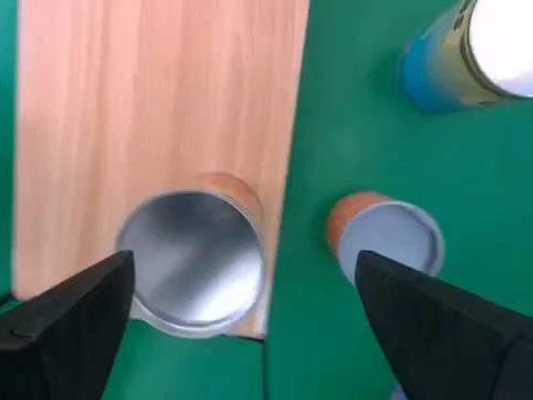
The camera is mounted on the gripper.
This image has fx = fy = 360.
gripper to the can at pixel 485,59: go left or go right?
right
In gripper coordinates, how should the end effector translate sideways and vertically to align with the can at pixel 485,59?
right 4.7 inches, up 2.4 inches
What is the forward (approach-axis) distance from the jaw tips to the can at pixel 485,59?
around 3.4 inches
